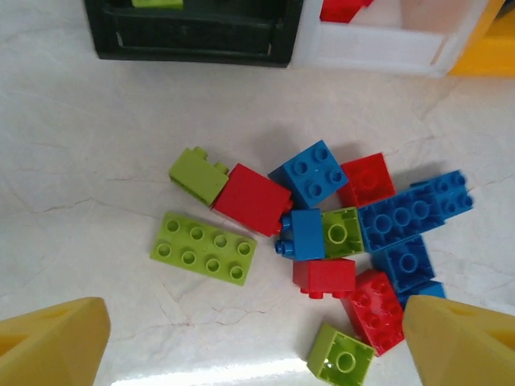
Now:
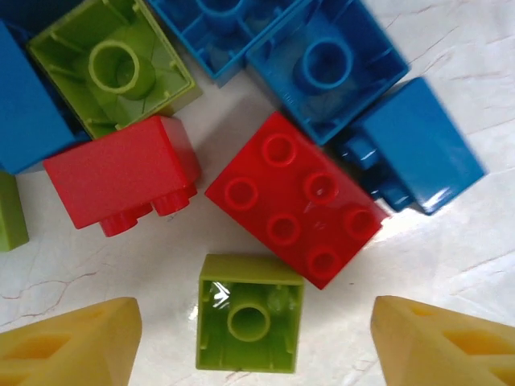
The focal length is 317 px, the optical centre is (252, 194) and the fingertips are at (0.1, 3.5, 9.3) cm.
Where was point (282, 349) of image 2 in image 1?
[355, 381]
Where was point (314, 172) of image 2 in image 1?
[393, 302]
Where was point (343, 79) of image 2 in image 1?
[412, 270]
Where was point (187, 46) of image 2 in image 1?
[367, 238]
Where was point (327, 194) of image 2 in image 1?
[395, 314]
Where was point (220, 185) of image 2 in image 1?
[357, 294]
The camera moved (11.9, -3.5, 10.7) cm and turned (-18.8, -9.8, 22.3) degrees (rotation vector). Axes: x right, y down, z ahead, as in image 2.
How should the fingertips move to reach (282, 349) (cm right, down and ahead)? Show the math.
Match in image 1: (355, 381)
Lens distortion: small
With the camera's turn undone = (355, 381) rotated by (18.8, 9.8, -22.3) degrees = (447, 212)
Disparity in x = 447 - 282 = 165 px
Pixels from centre = 447 - 252 = 195 px
Depth = (focal length * move right - pixels from centre * move ahead) / disparity = (317 * 11.9 - 195 * 10.7) / 165 = (3772.3 - 2086.5) / 165 = 1685.8 / 165 = 10.2 cm
Right of the camera = (x - centre x) * depth / focal length = (282 - 252) * 10.2 / 317 = 1.0 cm
Down from the camera = (y - centre y) * depth / focal length = (349 - 194) * 10.2 / 317 = 5.0 cm
Offset = (right, down, depth) - fingertips = (1.0, 5.0, 10.2) - (0.1, 3.5, 9.3) = (0.9, 1.5, 0.9) cm
Is that point where the fingertips would close? maybe
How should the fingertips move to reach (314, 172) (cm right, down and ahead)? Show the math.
Match in image 1: (393, 302)
Lens distortion: small
With the camera's turn undone = (393, 302) rotated by (18.8, 9.8, -22.3) degrees = (471, 126)
Disparity in x = 471 - 314 = 157 px
Pixels from centre = 471 - 252 = 219 px
Depth = (focal length * move right - pixels from centre * move ahead) / disparity = (317 * 11.9 - 219 * 10.7) / 157 = (3772.3 - 2343.3) / 157 = 1429 / 157 = 9.1 cm
Right of the camera = (x - centre x) * depth / focal length = (314 - 252) * 9.1 / 317 = 1.8 cm
Down from the camera = (y - centre y) * depth / focal length = (172 - 194) * 9.1 / 317 = -0.6 cm
Offset = (right, down, depth) - fingertips = (1.8, -0.6, 9.1) - (0.1, 3.5, 9.3) = (1.7, -4.1, -0.2) cm
Is that point where the fingertips would close? no
